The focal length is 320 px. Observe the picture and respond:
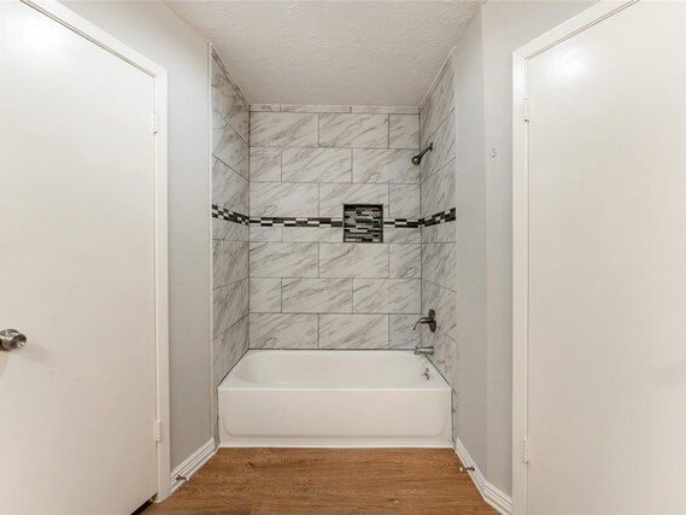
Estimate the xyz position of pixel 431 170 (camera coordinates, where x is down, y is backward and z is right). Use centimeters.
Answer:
(-66, -244, 66)

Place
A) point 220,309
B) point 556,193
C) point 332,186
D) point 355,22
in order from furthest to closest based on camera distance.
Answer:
point 332,186, point 220,309, point 355,22, point 556,193

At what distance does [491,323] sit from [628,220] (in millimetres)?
690

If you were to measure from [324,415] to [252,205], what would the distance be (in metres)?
1.74

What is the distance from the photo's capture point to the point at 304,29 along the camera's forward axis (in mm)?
1780

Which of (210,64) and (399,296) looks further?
(399,296)

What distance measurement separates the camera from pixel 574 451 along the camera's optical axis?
1.23 meters

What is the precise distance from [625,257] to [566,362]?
0.45m

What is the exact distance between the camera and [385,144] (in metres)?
2.78

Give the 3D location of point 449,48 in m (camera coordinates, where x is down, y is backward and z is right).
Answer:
(-1.27, -1.97, 0.65)

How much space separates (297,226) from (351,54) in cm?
132

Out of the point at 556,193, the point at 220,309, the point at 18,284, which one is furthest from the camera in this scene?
the point at 220,309

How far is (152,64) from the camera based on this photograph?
1.48 metres

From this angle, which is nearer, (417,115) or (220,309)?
(220,309)

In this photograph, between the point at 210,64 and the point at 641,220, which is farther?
the point at 210,64

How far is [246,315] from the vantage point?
8.77 feet

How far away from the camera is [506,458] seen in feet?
4.91

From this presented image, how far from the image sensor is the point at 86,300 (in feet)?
4.01

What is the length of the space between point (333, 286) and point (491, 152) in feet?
5.43

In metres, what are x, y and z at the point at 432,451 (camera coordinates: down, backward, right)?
(1.18, -1.96, 0.54)

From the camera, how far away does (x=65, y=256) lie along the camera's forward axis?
1.15m

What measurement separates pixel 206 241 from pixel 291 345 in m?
1.28

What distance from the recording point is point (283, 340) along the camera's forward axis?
2.76m
